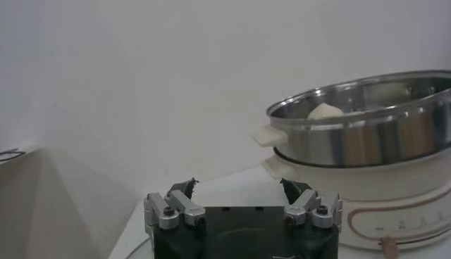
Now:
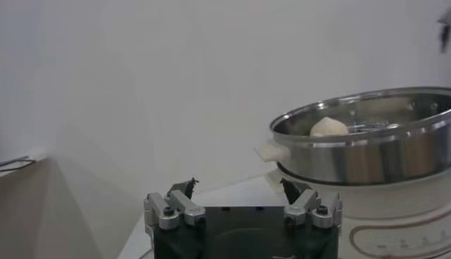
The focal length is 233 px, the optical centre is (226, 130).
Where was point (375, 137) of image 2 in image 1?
[373, 118]
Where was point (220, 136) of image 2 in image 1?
[216, 127]
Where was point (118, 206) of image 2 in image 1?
[114, 199]
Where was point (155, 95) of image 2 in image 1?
[149, 85]
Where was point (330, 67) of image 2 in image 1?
[326, 55]
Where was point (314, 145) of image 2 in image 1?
[312, 128]
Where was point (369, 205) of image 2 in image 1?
[367, 188]
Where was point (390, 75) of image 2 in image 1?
[386, 64]
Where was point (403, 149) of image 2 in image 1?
[401, 129]
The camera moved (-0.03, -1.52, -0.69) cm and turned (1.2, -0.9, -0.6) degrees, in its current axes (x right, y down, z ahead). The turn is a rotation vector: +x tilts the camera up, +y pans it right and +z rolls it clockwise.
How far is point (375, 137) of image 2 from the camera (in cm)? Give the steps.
Match in image 1: (373, 118)
Lens distortion: small
Without the rotation = (373, 118) rotated by (-1.2, 0.9, 0.6) degrees = (378, 124)
Disparity in y = 124 - 137 = -13 px
Pixels from centre = 124 - 130 = -6 px
Depth = (focal length * move down - pixels from centre * move ahead) / disparity = (233 * (-1.52) - (-6) * (-0.69)) / (-13) = (-354.16 - 4.14) / (-13) = -358.3 / (-13) = 27.6 cm
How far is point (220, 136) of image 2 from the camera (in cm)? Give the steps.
Match in image 1: (216, 127)
Lens distortion: small
Without the rotation = (216, 127) rotated by (-1.2, 0.9, 0.6) degrees = (220, 132)
Disparity in y = 132 - 136 = -4 px, too small to triangulate
Depth by eye ≈ 72.4 cm
